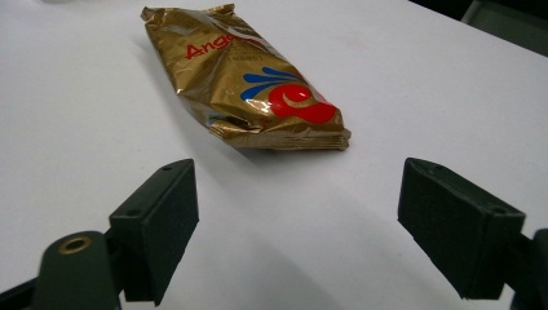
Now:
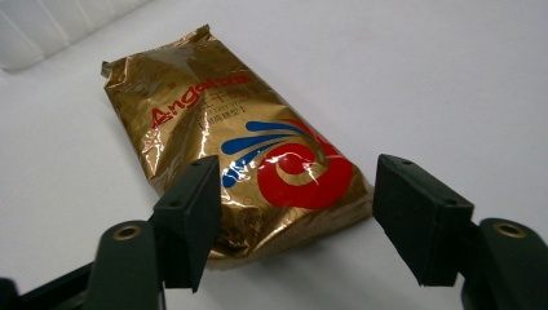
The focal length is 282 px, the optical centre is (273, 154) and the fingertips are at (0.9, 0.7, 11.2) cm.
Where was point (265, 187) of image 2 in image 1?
[273, 104]
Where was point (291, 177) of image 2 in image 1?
[292, 102]
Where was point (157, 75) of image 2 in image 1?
[192, 24]
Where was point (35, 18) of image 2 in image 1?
out of view
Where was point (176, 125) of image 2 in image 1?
[206, 59]
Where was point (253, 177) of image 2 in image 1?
[265, 98]
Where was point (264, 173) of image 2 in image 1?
[273, 96]
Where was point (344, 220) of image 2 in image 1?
[324, 142]
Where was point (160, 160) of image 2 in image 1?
[190, 80]
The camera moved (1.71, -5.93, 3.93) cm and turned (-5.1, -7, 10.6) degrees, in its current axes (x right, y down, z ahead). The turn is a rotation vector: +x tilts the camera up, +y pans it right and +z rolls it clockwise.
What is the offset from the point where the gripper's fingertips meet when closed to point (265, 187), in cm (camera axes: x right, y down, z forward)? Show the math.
Match in image 1: (273, 104)
Lens distortion: small
Corrected for the turn = (273, 104) rotated by (5.1, 7, -10.6) degrees = (296, 75)
Disparity in y = 75 − 187 = -112 px
Pixels from centre = 75 − 154 = -79 px
Depth = (focal length × move down − pixels from centre × move ahead) / disparity = (282 × (-5.93) − (-79) × 3.93) / (-112) = (-1672.26 − (-310.47)) / (-112) = -1361.79 / (-112) = 12.2 cm
Right of the camera = (x − centre x) × depth / focal length = (265 − 273) × 12.2 / 282 = -0.3 cm
Down from the camera = (y − centre y) × depth / focal length = (187 − 154) × 12.2 / 282 = 1.4 cm
Offset = (right, down, depth) − fingertips = (-0.3, 1.4, 12.2) − (0.9, 0.7, 11.2) = (-1.2, 0.7, 1.0) cm
Between the fingers? maybe
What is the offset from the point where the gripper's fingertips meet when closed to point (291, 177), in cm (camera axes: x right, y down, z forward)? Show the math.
Match in image 1: (292, 102)
Lens distortion: small
Corrected for the turn = (292, 102) rotated by (5.1, 7, -10.6) degrees = (315, 69)
Disparity in y = 69 − 177 = -108 px
Pixels from centre = 69 − 154 = -85 px
Depth = (focal length × move down − pixels from centre × move ahead) / disparity = (282 × (-5.93) − (-85) × 3.93) / (-108) = (-1672.26 − (-334.05)) / (-108) = -1338.21 / (-108) = 12.4 cm
Right of the camera = (x − centre x) × depth / focal length = (291 − 273) × 12.4 / 282 = 0.8 cm
Down from the camera = (y − centre y) × depth / focal length = (177 − 154) × 12.4 / 282 = 1.0 cm
Offset = (right, down, depth) − fingertips = (0.8, 1.0, 12.4) − (0.9, 0.7, 11.2) = (-0.1, 0.3, 1.2) cm
Between the fingers? maybe
